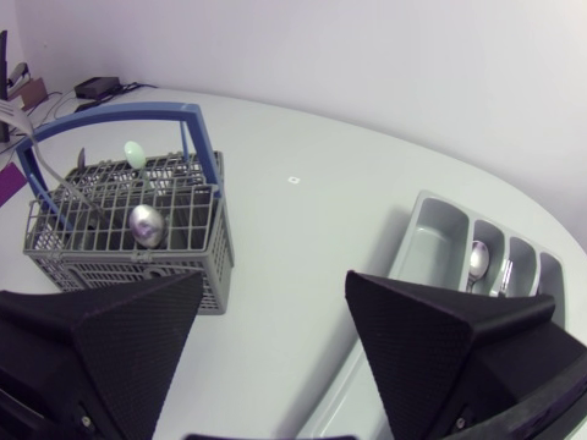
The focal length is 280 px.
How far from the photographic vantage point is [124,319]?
52 mm

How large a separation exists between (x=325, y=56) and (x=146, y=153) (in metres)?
0.455

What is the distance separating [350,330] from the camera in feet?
0.943

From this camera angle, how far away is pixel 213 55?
26.30 inches

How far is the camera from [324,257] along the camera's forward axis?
1.173 feet

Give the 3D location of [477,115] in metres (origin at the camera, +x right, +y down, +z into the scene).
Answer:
(0.406, -0.220, 0.479)

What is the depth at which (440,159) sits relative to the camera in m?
0.542

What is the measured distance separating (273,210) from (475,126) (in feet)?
1.583

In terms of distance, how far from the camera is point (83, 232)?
210 millimetres

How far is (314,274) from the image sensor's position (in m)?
0.339

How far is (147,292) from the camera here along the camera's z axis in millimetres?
64

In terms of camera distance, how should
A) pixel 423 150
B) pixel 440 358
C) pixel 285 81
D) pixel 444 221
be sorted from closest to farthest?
pixel 440 358, pixel 444 221, pixel 423 150, pixel 285 81

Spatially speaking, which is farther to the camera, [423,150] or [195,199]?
[423,150]

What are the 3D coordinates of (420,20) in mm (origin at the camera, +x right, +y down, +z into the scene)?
(262, -393, 407)

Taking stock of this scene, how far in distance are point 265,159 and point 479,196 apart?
16.94 inches

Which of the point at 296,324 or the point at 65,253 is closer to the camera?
the point at 65,253

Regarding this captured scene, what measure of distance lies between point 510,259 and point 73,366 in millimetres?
472
